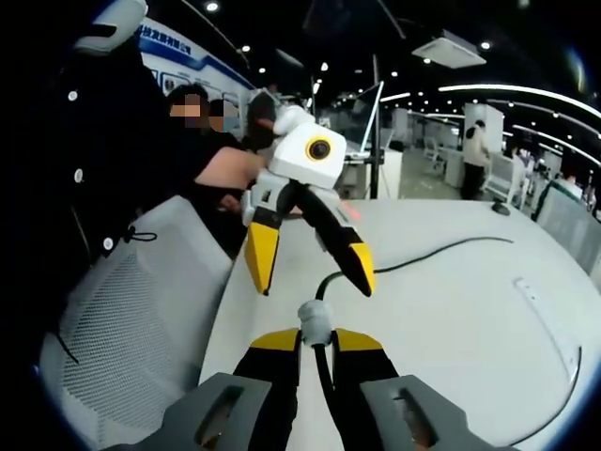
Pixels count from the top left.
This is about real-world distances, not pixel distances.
Query: dist the spot at <346, 99> to the spot at <340, 260>? Reply in plain English.
Result: Around 5059 mm, point to point.
Query: Is the spot at <237, 163> nearer to the point the photo was taken from than the spot at <260, 272>? Yes or no?
Result: no
Query: Taking depth into account, what's the distance between the spot at <220, 314> and the spot at <390, 100>? Reply in plain English.
Result: roughly 5770 mm
Query: Estimate how far from the lens the spot at <340, 260> is. Reply in plain English.
Result: Around 185 mm.
